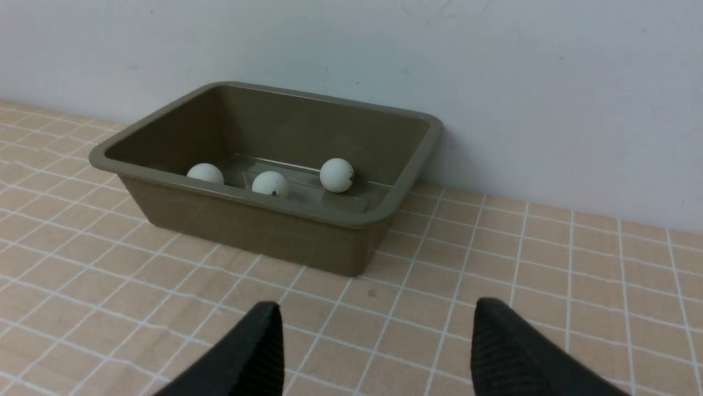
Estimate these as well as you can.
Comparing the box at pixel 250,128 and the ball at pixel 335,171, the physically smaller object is the ball.
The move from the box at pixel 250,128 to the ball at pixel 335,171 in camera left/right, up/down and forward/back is 11.3 cm to the right, 6.0 cm down and 7.1 cm back.
